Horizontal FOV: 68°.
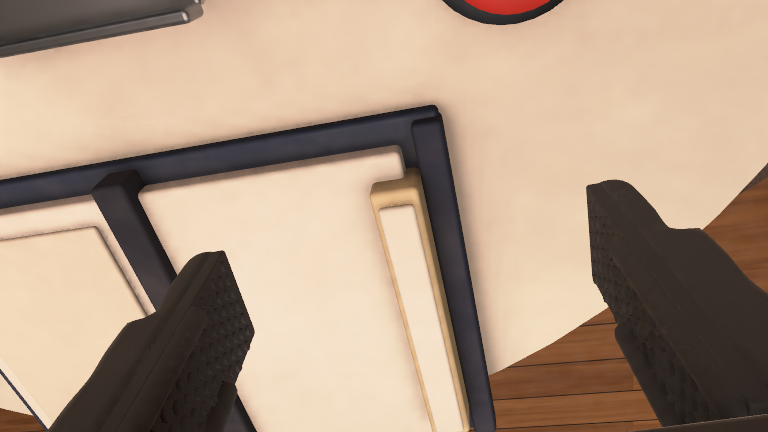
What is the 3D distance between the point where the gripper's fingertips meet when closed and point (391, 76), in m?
0.27

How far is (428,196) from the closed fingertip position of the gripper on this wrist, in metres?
0.27

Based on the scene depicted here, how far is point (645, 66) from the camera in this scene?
0.38 metres

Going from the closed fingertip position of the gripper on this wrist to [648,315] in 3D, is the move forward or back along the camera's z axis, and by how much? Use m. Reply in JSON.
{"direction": "back", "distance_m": 0.046}

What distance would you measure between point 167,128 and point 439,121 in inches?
8.26

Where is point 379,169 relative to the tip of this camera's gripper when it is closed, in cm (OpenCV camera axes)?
(-1.0, -4.6, 25.1)

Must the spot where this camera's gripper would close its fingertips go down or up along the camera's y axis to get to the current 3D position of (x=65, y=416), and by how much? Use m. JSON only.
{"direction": "down", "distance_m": 0.023}

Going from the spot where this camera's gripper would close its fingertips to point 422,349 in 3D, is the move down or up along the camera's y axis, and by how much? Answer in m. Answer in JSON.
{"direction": "down", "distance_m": 0.095}

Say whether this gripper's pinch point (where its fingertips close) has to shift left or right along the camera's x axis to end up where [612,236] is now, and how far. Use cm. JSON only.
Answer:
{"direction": "right", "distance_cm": 4.3}

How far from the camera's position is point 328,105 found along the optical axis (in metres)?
0.41

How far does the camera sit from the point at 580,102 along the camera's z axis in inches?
15.54

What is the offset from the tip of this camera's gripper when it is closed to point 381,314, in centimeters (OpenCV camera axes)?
(-0.9, 7.0, 32.3)

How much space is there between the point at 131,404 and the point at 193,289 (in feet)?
0.12

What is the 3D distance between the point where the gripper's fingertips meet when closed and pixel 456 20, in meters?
0.27

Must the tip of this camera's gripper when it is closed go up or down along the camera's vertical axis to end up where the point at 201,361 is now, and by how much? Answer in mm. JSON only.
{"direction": "down", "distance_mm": 20}

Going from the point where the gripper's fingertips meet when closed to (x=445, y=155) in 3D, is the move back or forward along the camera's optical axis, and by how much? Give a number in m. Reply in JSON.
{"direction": "forward", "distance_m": 0.249}

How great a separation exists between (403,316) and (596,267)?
1.046ft

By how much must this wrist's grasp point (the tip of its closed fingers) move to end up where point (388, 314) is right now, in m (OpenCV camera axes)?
(-0.003, 0.070, 0.323)

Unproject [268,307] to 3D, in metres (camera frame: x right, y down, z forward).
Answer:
(-0.098, 0.078, 0.484)

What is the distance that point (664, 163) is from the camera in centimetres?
41.3
